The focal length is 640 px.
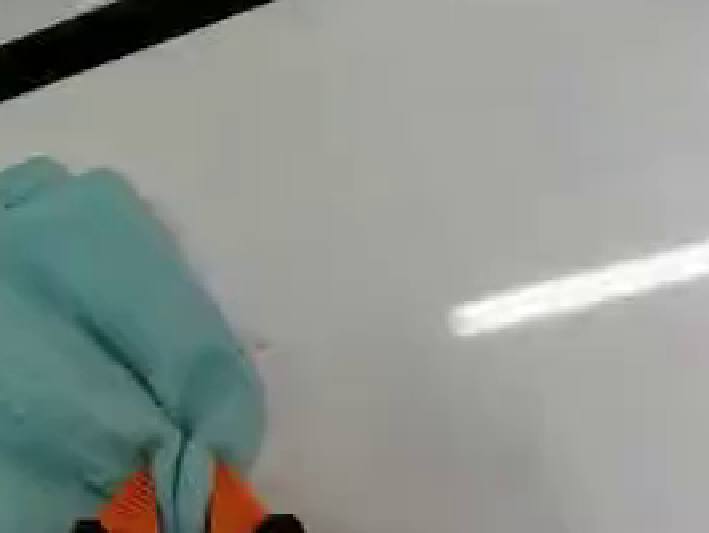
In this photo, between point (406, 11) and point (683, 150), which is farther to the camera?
point (406, 11)

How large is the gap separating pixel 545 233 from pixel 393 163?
0.191 feet

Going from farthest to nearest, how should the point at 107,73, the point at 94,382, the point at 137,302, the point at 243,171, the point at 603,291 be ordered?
the point at 107,73 → the point at 243,171 → the point at 603,291 → the point at 137,302 → the point at 94,382

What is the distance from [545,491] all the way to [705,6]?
0.644 ft

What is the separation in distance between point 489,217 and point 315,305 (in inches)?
2.66

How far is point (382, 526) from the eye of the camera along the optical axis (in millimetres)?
196

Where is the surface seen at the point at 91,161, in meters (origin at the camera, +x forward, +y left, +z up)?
(0.261, 0.108, 0.045)

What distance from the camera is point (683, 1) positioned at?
0.298m

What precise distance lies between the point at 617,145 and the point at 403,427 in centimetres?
12.8

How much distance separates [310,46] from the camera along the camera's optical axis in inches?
11.39

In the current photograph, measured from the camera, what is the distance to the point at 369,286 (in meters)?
0.236

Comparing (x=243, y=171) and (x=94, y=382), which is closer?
(x=94, y=382)

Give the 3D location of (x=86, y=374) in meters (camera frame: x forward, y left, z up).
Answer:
(0.188, 0.083, -0.033)

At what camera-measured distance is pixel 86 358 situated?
0.628 ft

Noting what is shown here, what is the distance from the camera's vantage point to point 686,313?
235 mm

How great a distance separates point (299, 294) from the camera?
23.4 centimetres

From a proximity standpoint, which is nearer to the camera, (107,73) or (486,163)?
(486,163)

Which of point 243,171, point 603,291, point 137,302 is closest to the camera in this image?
point 137,302

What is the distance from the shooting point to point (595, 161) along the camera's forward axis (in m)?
0.263

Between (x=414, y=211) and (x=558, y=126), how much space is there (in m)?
0.060

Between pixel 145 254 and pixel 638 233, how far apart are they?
6.51 inches

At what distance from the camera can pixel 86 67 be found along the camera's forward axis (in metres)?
0.300

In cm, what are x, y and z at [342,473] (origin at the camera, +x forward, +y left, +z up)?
(20.3, 0.3, -6.6)
